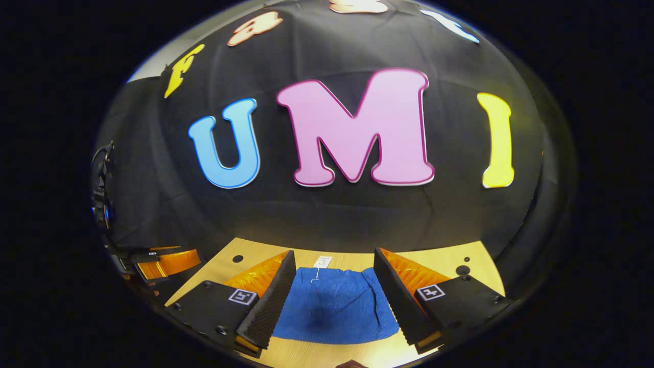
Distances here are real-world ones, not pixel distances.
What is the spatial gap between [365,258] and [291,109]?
569 mm

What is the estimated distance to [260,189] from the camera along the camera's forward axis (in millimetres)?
483

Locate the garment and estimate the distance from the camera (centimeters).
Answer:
(335, 309), 31.0 centimeters

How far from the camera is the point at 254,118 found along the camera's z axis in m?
0.386

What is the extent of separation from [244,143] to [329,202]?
1.041ft

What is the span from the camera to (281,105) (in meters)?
0.352

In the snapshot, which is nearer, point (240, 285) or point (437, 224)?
point (240, 285)

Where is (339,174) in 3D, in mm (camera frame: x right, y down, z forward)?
(26, -40, 397)

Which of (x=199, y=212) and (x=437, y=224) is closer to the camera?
(x=437, y=224)

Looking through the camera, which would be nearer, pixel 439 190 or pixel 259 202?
pixel 439 190

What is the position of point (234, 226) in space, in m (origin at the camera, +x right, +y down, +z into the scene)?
(-0.418, 0.194, 0.627)

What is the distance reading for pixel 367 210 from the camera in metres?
0.435

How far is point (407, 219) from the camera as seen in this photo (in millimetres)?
421

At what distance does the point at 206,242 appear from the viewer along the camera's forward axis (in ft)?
2.068

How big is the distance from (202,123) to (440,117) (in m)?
0.728

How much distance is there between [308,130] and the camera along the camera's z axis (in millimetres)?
363

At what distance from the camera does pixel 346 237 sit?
51.2 cm

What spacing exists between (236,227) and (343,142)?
0.607 m
